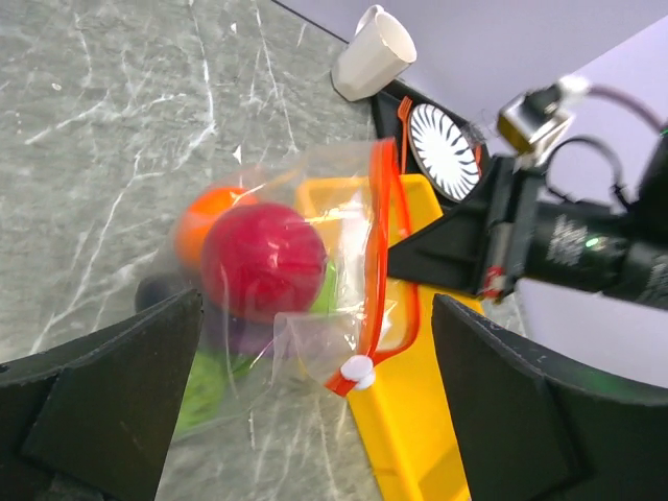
Measured along the approach axis, the fingertips are short of the red fruit seen at (263, 253) by 6.2cm.
Lining my fingers up with the red fruit seen at (263, 253) takes a sideways move of 3.3cm to the left.
